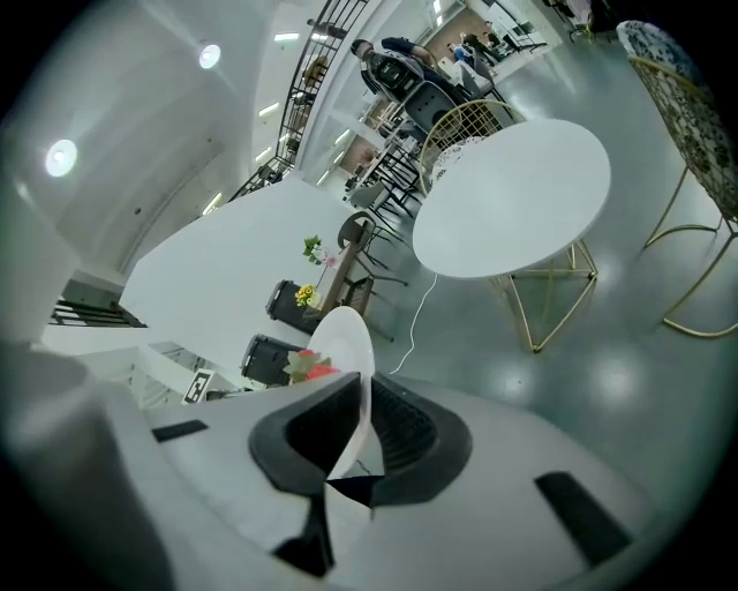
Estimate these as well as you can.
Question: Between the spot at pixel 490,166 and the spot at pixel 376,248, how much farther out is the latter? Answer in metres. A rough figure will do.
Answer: approximately 2.4 metres

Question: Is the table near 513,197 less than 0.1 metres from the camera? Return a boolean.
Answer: false

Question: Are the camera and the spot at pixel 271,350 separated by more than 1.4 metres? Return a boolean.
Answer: true

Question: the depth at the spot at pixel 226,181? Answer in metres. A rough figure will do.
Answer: approximately 4.2 metres

